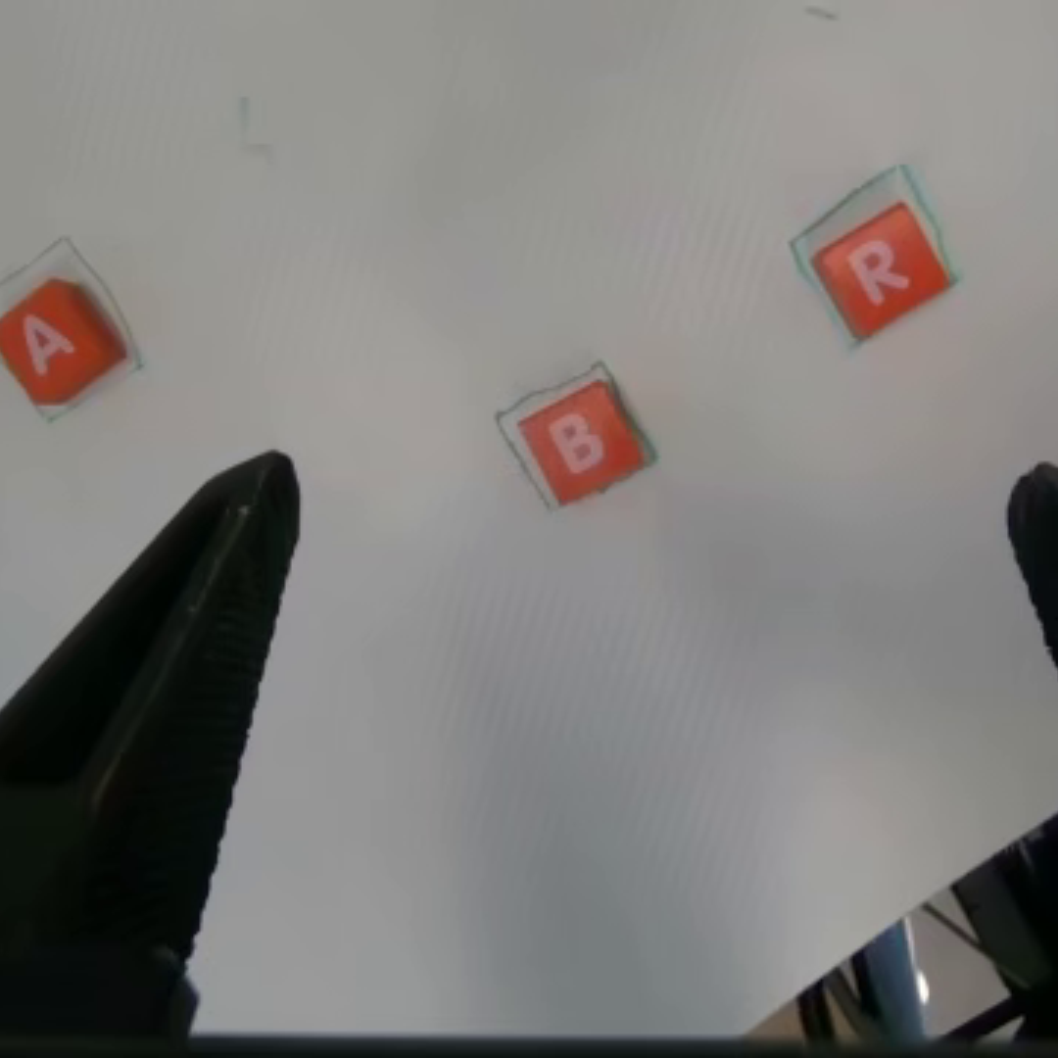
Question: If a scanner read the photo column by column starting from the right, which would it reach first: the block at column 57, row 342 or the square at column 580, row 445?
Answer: The square

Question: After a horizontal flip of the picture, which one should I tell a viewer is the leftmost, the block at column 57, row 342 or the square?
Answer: The square

